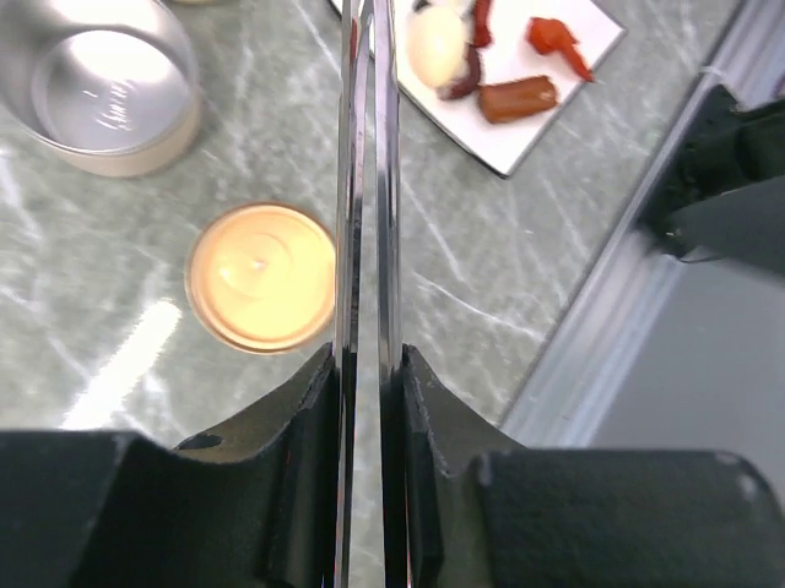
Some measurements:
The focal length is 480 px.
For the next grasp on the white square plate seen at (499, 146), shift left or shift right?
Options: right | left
right
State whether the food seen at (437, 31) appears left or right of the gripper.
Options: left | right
right
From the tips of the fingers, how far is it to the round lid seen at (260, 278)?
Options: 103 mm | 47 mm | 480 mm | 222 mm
222 mm
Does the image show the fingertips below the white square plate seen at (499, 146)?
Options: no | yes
yes
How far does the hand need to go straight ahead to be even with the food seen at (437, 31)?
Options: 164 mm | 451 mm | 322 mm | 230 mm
322 mm
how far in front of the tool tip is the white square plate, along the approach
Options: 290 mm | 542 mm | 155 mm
290 mm
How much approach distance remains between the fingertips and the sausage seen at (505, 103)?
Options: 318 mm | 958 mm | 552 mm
318 mm
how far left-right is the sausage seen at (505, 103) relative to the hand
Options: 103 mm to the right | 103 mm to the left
103 mm to the right
